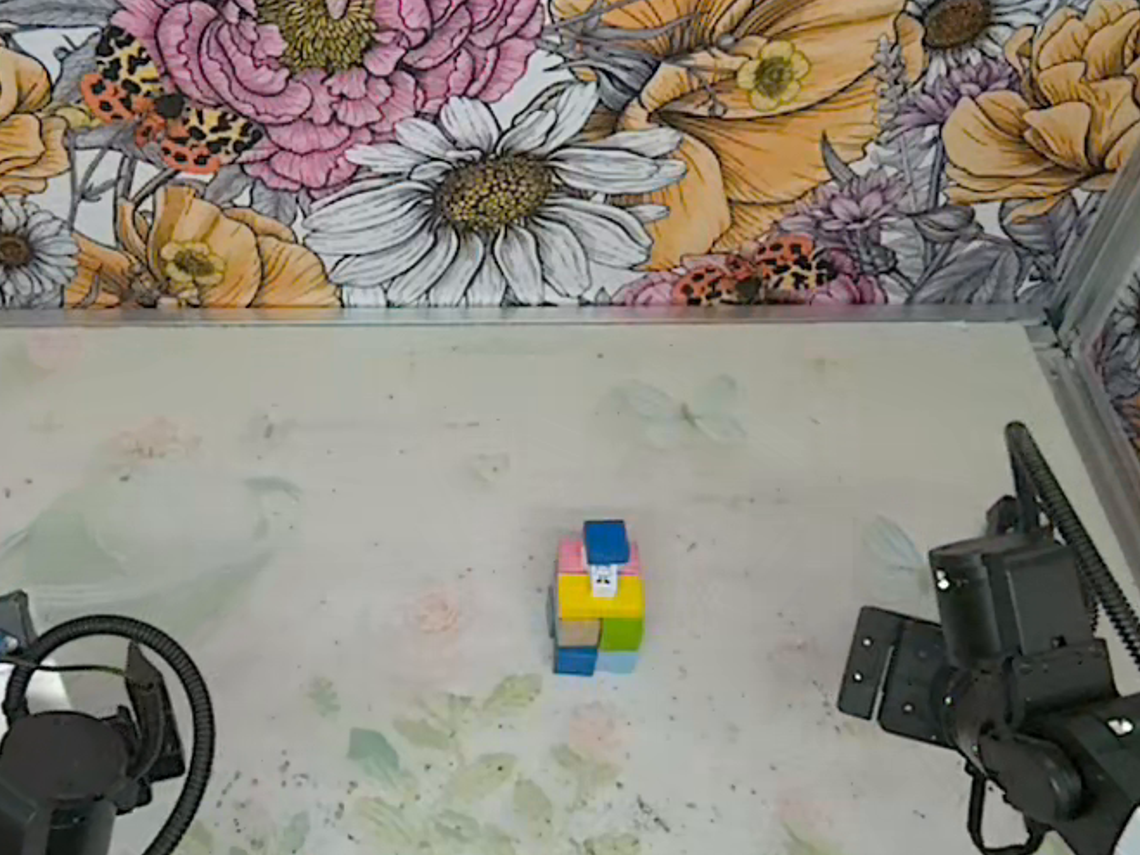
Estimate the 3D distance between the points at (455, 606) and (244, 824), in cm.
23.7
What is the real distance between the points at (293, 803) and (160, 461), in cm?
33.6
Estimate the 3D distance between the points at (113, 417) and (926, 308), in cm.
78.8
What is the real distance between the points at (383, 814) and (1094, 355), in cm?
83.5
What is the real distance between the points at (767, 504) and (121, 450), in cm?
55.4
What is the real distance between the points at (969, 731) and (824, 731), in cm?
31.2
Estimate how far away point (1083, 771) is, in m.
0.566
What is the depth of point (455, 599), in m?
1.044
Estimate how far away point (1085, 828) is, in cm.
57.3
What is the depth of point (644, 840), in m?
0.919
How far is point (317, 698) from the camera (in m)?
0.986
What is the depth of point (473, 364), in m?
1.216
